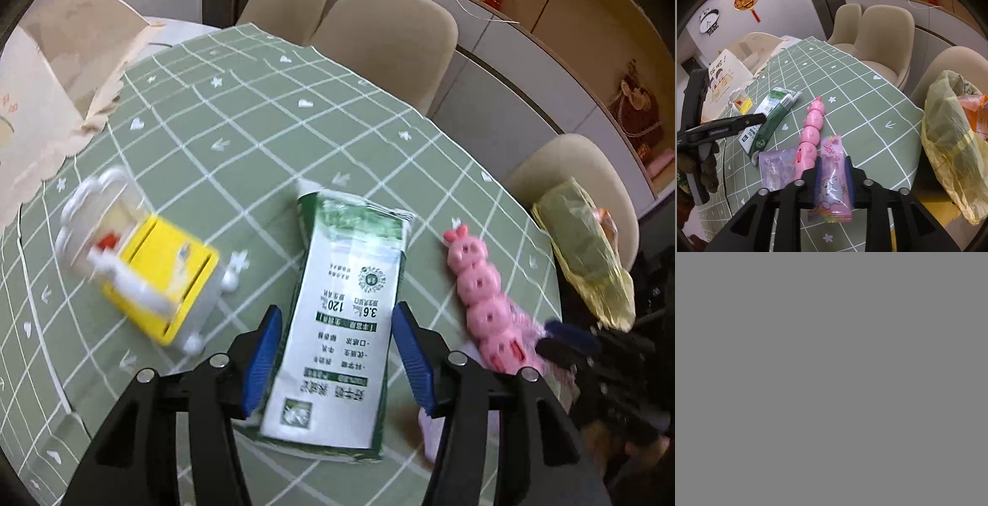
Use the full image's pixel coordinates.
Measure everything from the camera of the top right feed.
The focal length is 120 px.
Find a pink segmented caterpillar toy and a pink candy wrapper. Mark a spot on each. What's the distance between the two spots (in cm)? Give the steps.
Pink segmented caterpillar toy: at (811, 131), depth ≈ 15.5 cm
Pink candy wrapper: at (833, 178), depth ≈ 10.6 cm
Offset in the image plane ≈ 5.1 cm
Depth offset = 15.5 - 10.6 = 4.9 cm
Straight-line distance = √(offset in the image plane² + depth offset²) = √(5.1² + 4.9²) = 7.1 cm
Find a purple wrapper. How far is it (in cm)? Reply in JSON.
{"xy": [776, 166], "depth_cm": 17.5}
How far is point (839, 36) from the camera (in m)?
0.959
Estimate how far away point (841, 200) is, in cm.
9.1
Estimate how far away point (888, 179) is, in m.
0.127
